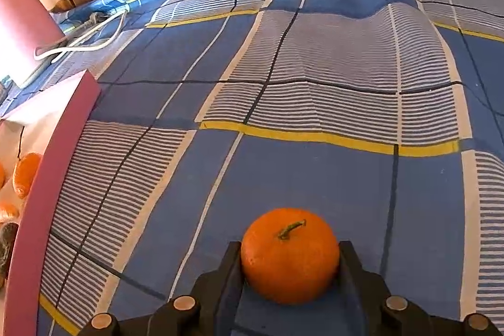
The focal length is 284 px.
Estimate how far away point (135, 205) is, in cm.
15.5
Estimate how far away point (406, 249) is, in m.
0.119
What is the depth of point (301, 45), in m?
0.218
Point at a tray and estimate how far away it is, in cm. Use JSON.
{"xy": [51, 203], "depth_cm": 15.8}
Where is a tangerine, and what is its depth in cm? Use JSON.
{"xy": [291, 256], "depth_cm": 10.0}
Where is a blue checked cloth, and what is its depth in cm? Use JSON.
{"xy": [342, 83], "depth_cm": 18.7}
